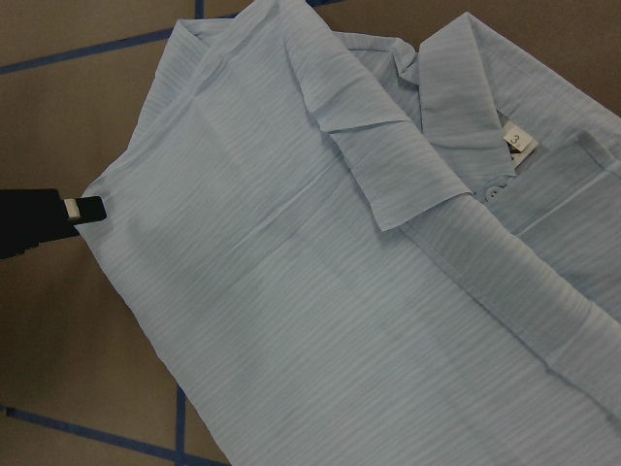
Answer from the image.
Pixel 342,420 is at a depth of 0.34 m.
From where the picture was taken, pixel 555,86 is about 0.29 m away.
Looking through the camera, pixel 314,54 is about 0.36 m away.
The distance from the camera to pixel 124,315 is 0.43 m.
Along the camera's viewing axis, pixel 44,304 is 0.47 m out.
The estimated depth of pixel 605,83 from the camera is 0.28 m.
The camera's distance to pixel 539,202 comes out to 0.30 m.
